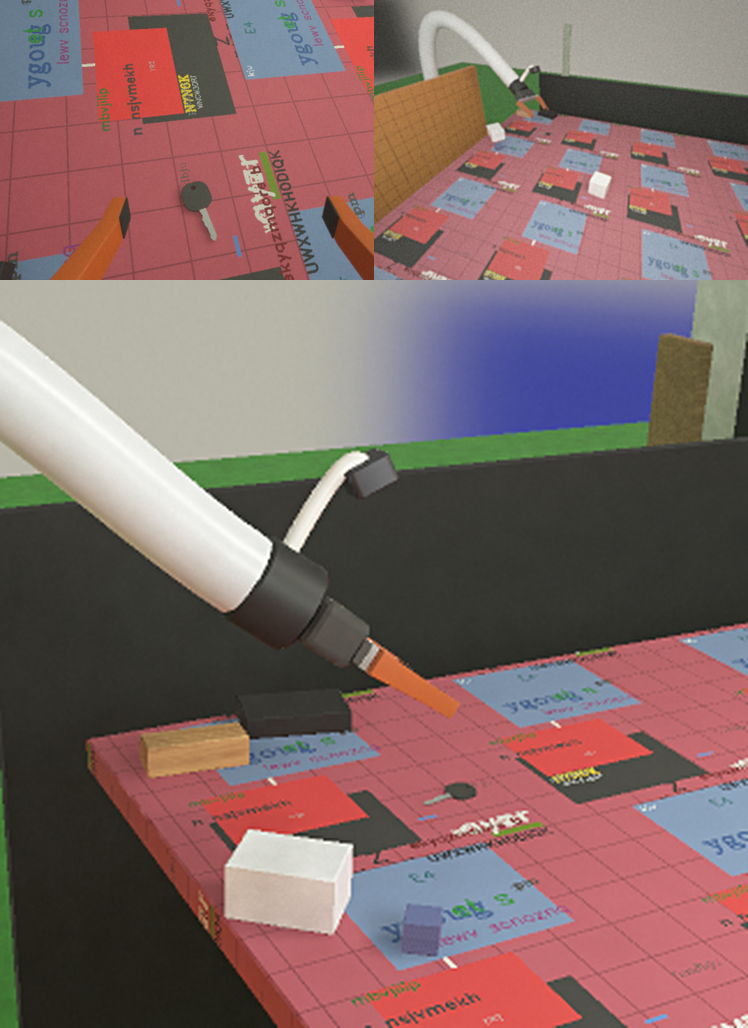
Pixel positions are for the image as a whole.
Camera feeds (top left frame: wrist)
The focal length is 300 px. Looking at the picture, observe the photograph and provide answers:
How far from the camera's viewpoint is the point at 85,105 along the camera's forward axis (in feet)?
0.969

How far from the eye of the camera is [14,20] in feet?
1.102

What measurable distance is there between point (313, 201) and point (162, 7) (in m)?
0.272

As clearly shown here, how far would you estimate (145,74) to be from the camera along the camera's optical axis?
1.045 ft

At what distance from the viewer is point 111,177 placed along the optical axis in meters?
0.265

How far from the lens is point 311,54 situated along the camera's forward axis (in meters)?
0.352

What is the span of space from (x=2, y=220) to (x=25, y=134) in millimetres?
77

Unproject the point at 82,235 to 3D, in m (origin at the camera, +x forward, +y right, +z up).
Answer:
(0.241, -0.083, -0.075)

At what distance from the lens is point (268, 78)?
33.0cm

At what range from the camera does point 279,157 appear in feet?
0.943

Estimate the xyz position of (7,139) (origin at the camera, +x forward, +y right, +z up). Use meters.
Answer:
(0.273, -0.156, 0.001)

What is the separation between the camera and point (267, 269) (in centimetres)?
24.0

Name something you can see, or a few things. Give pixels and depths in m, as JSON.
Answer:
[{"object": "key", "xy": [199, 203], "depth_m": 0.257}]
